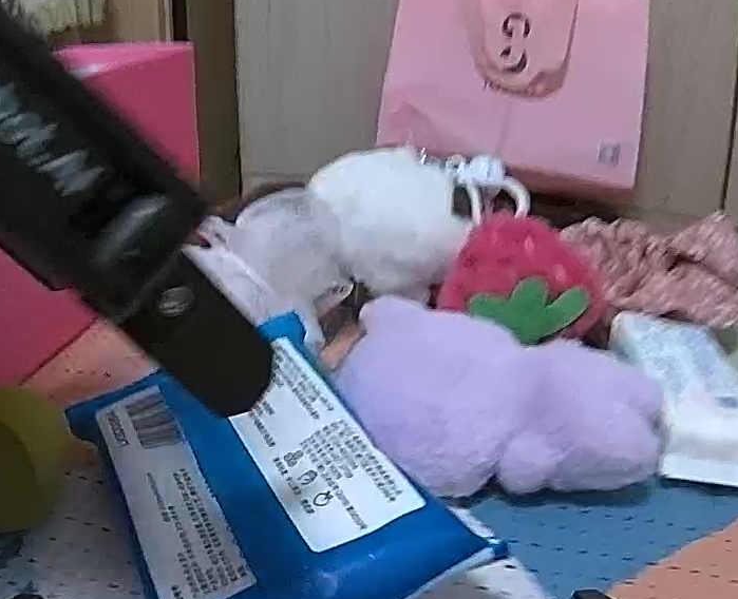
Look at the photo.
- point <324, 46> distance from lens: 107 cm
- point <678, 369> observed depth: 27 cm
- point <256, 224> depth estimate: 30 cm
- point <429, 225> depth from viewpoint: 33 cm
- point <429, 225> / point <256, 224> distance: 7 cm
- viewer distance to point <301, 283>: 30 cm
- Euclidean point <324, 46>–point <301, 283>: 85 cm
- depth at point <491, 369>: 24 cm
